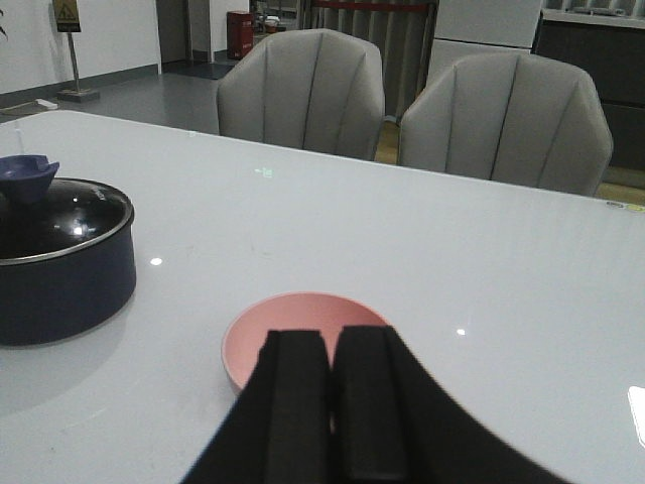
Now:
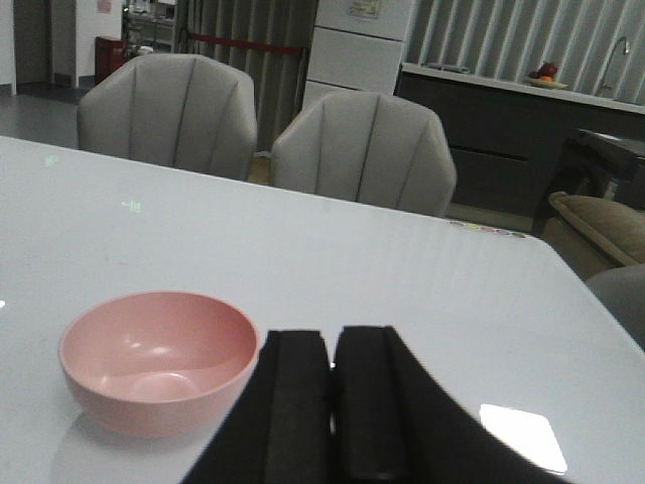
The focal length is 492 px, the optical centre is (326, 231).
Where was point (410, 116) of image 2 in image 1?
[556, 77]
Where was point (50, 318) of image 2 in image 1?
[208, 308]
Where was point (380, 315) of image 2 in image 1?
[526, 316]
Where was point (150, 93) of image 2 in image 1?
[281, 71]
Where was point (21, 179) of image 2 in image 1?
[175, 168]
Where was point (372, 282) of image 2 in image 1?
[515, 277]
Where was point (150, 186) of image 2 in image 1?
[285, 170]
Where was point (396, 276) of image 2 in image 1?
[543, 270]
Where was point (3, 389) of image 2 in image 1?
[173, 378]
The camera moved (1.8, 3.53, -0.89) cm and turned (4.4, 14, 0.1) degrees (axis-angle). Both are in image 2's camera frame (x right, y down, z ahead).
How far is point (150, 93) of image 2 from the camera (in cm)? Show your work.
Match in image 1: (281, 71)
Lens distortion: small
Corrected for the turn = (281, 71) rotated by (-4.4, -14, -0.1) degrees = (157, 105)
Parallax in y = 105 - 93 = 12 px
Pixels from centre = 105 - 231 = -126 px
Depth = (focal length * move down - pixels from centre * move ahead) / parallax = (492 * 3.53 - (-126) * (-0.89)) / 12 = (1736.76 - 112.14) / 12 = 1624.62 / 12 = 135.4 cm
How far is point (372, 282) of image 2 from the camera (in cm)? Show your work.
Match in image 1: (515, 277)
Lens distortion: small
Corrected for the turn = (515, 277) rotated by (-4.4, -14, -0.1) degrees = (388, 311)
Parallax in y = 311 - 282 = 29 px
Pixels from centre = 311 - 231 = 80 px
Depth = (focal length * move down - pixels from centre * move ahead) / parallax = (492 * 3.53 - 80 * (-0.89)) / 29 = (1736.76 - (-71.2)) / 29 = 1807.96 / 29 = 62.3 cm
